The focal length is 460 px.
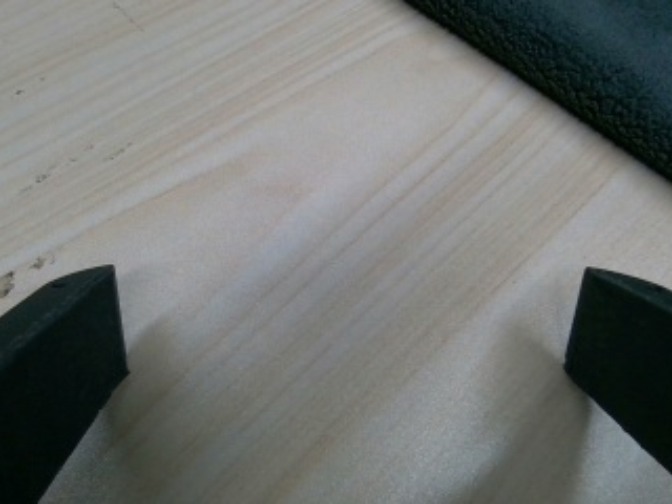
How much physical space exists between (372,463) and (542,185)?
0.270ft

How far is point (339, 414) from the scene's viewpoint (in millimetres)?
94

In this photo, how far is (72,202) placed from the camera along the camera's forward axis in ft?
0.368

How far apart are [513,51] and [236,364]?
11.8 cm

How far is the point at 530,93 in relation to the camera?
13.8 cm

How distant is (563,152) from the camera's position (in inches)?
5.07

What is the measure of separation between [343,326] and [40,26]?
138mm

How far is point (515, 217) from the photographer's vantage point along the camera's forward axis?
118 mm

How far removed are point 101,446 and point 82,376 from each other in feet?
0.085

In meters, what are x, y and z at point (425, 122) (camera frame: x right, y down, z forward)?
(0.025, -0.037, 0.131)

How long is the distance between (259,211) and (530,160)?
7.4 centimetres

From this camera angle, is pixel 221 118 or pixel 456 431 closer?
pixel 456 431

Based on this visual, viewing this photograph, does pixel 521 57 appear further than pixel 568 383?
Yes

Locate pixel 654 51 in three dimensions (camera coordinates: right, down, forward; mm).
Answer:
(88, -56, 133)

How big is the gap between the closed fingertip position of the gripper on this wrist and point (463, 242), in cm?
3.1

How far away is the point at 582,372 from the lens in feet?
0.311

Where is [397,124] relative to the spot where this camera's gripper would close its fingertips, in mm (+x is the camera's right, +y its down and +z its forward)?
(16, -43, 16)

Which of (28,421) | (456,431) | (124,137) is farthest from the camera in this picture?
(124,137)

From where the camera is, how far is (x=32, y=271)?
0.338 feet

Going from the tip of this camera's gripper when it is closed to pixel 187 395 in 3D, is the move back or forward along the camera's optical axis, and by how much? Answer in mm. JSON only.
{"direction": "back", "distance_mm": 21}

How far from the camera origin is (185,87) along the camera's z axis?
13.2 cm

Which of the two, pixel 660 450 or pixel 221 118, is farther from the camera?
pixel 221 118

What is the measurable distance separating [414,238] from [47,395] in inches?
3.27

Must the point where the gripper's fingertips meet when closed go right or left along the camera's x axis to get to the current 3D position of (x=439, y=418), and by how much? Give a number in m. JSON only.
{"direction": "right", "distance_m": 0.020}

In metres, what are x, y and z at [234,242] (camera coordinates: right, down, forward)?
(-0.025, -0.002, 0.110)

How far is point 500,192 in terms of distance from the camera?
12.1cm

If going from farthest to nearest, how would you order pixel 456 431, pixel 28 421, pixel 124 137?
pixel 124 137, pixel 456 431, pixel 28 421
